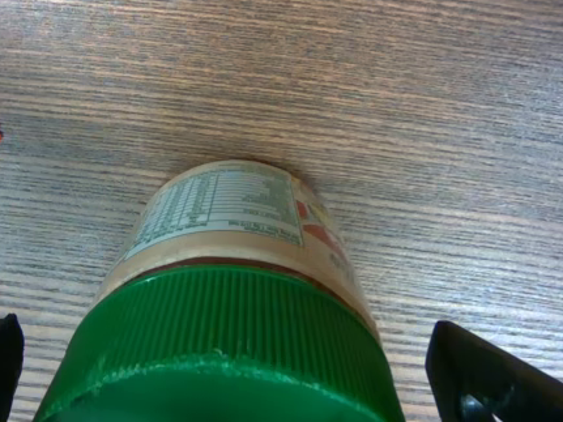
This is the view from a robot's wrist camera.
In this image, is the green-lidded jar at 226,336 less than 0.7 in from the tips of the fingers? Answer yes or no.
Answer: No.
